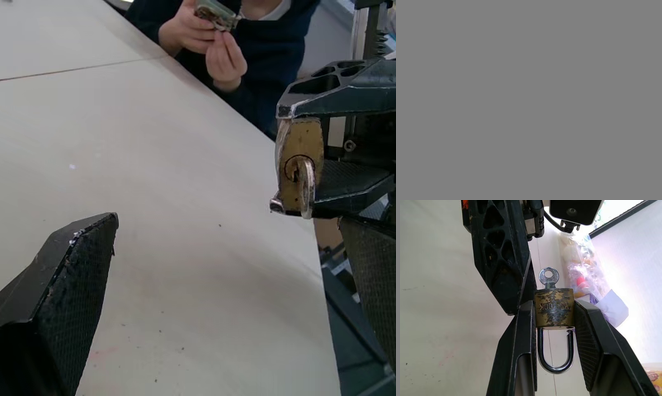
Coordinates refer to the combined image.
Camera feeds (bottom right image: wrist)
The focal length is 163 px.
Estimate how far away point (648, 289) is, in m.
0.628
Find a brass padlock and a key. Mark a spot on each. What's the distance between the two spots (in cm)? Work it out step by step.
Brass padlock: at (554, 307), depth ≈ 9.3 cm
Key: at (549, 278), depth ≈ 10.0 cm
Offset across the image ≈ 1.8 cm
Depth offset = 10.0 − 9.3 = 0.7 cm
Total distance = √(offset across the image² + depth offset²) = √(1.8² + 0.7²) = 1.9 cm
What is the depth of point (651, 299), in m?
0.609
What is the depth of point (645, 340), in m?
0.585
